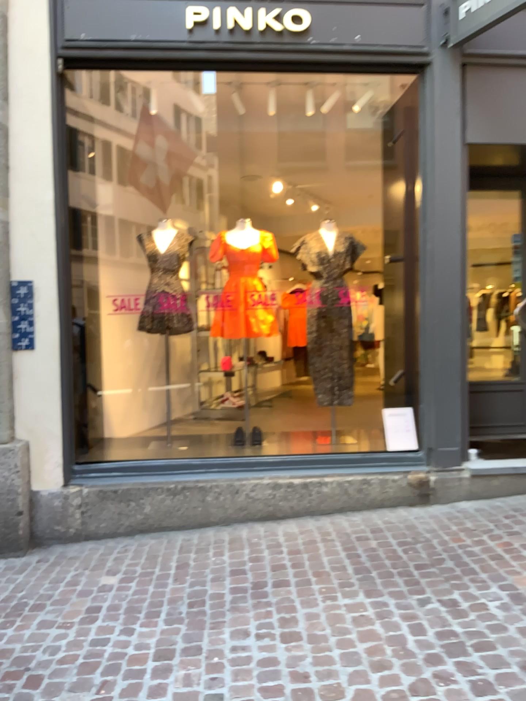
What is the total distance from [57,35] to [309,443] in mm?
3293

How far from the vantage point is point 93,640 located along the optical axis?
2.63 meters

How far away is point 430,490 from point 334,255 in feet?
6.10

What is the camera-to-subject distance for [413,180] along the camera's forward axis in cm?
422

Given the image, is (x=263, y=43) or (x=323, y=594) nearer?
(x=323, y=594)

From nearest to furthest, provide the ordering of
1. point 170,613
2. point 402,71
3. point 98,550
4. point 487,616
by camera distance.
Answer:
point 487,616
point 170,613
point 98,550
point 402,71

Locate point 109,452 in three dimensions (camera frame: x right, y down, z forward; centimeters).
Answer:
(-111, 74, 421)

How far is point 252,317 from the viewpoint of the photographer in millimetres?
4379

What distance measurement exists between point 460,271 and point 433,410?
996 millimetres

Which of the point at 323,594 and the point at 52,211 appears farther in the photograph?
the point at 52,211

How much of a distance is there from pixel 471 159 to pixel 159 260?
7.85ft

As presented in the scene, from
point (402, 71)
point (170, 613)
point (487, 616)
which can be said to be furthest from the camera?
point (402, 71)

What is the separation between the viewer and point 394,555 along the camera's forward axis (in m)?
3.23

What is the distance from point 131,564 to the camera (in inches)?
134

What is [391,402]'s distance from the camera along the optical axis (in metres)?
4.50

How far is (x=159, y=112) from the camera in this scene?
14.1 ft

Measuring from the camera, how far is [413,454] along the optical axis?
165 inches

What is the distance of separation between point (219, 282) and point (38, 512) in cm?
200

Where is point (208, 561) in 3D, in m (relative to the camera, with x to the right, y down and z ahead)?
(-0.32, 1.22, 3.38)

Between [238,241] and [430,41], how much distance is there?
190 centimetres

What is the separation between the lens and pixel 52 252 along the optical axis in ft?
12.5

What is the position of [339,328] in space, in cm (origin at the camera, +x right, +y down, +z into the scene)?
(58, -15, 451)

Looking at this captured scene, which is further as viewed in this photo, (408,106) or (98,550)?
(408,106)
